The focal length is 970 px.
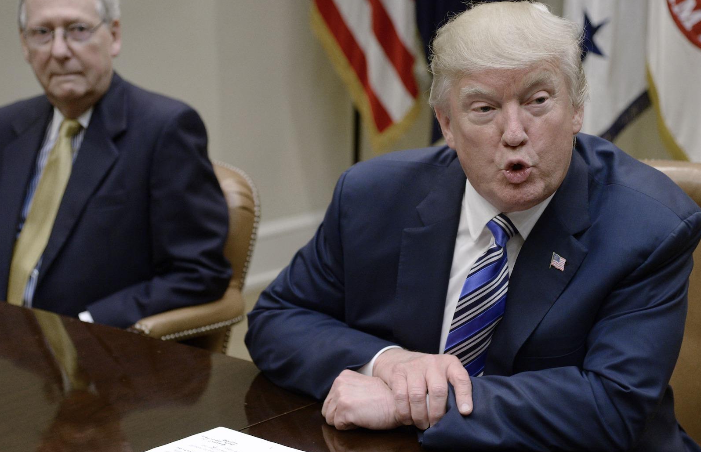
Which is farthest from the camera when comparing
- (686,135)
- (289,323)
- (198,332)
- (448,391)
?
(686,135)

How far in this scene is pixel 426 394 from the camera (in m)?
1.44

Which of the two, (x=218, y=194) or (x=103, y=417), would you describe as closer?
(x=103, y=417)

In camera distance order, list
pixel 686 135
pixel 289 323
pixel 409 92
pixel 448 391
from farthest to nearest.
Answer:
pixel 409 92 → pixel 686 135 → pixel 289 323 → pixel 448 391

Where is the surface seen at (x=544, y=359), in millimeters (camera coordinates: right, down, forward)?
(322, 222, 1597)

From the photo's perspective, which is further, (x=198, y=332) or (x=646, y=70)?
(x=646, y=70)

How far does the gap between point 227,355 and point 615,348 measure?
2.31ft

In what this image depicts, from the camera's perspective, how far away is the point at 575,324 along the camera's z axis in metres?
1.57

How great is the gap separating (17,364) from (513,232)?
916mm

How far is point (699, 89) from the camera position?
378cm

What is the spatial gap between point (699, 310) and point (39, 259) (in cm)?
171

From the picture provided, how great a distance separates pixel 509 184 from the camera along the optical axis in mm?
1584

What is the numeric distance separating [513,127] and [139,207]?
4.47 feet

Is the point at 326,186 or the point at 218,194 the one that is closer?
the point at 218,194

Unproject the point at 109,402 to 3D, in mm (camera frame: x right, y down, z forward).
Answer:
(-390, 285, 1572)

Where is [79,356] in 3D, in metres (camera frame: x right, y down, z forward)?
(-0.50, 0.24, 1.79)

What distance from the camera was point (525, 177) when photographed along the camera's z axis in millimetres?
1576

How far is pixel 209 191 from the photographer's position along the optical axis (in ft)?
8.53

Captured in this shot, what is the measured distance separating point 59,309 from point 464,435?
1576 mm

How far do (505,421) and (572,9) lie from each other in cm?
300

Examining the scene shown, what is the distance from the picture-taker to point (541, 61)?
1.53 metres

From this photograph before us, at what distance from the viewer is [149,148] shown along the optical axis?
262cm

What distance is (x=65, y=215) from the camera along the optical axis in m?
2.62
